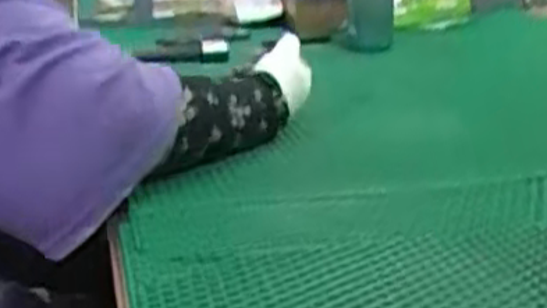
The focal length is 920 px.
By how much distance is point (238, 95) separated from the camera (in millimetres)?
839

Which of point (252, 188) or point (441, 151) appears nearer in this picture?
point (252, 188)

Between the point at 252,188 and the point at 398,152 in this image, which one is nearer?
the point at 252,188

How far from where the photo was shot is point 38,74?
70.6cm

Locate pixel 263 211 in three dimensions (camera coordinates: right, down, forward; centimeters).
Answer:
(-0.8, 4.8, 76.7)

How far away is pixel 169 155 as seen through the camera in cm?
83.5

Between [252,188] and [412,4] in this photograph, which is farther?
[412,4]

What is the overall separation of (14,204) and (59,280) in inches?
3.99

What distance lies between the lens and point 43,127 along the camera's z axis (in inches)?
29.85

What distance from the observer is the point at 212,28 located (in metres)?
1.70

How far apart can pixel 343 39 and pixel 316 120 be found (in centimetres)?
44.3

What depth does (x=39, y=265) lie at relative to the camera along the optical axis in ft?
2.65

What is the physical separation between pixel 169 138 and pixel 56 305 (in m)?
0.19

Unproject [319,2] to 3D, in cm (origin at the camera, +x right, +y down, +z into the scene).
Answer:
(8.3, -27.4, 165.7)

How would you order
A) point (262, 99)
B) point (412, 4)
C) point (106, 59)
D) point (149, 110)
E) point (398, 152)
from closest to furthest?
point (106, 59)
point (149, 110)
point (262, 99)
point (398, 152)
point (412, 4)

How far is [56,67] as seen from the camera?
2.262 feet

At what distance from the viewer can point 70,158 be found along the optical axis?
2.648 feet

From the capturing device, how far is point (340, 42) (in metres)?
1.55

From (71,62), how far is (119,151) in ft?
0.43

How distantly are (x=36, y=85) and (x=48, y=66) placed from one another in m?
0.02

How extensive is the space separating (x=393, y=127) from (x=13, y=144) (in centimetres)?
59.3

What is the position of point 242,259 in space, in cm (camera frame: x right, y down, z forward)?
(-2.2, 7.7, 66.8)

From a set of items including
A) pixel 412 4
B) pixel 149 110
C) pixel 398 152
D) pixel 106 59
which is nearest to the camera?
pixel 106 59
